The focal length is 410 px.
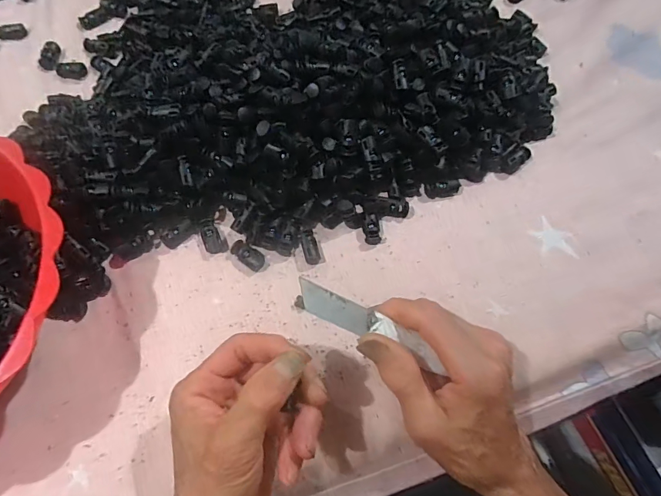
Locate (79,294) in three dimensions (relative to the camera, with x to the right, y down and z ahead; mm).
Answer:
(-188, 35, 301)

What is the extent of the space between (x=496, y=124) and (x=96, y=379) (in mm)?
365

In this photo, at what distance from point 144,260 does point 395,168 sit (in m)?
0.212

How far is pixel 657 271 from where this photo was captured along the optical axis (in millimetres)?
332

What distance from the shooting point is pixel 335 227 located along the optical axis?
0.337m

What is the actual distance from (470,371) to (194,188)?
0.230 m

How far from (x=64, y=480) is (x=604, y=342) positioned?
0.377 m

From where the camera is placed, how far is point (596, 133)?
0.384 m

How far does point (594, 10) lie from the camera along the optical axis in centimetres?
44.5

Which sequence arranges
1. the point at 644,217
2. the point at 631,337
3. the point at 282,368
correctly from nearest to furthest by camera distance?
the point at 282,368
the point at 631,337
the point at 644,217

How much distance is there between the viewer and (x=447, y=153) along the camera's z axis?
13.45 inches

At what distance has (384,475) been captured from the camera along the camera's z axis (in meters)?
0.287

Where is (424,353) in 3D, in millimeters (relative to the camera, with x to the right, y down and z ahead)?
(57, 65, 257)

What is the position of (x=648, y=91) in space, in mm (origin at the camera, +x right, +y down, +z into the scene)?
(295, -146, 402)

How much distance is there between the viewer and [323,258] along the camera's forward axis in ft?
1.066

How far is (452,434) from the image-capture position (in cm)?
22.9

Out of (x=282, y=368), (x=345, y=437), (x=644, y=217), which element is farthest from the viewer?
(x=644, y=217)

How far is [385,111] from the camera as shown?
32.4 cm

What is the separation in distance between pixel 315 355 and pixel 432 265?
0.115 meters

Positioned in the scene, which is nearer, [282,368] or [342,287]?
[282,368]

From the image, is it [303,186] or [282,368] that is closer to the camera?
[282,368]

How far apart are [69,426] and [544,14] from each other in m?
0.569

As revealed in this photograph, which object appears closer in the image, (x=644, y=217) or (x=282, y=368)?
(x=282, y=368)
